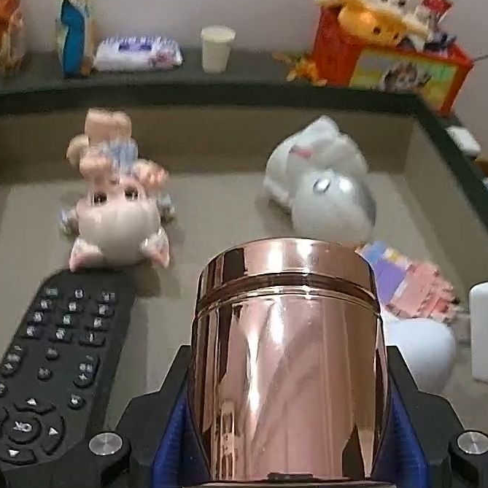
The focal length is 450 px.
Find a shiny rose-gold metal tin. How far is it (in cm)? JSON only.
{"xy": [289, 376], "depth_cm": 8.2}
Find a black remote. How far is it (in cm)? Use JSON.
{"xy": [49, 386], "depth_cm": 13.1}
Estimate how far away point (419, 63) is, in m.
0.900
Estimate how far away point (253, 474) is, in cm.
7.1
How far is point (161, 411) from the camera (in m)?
0.086
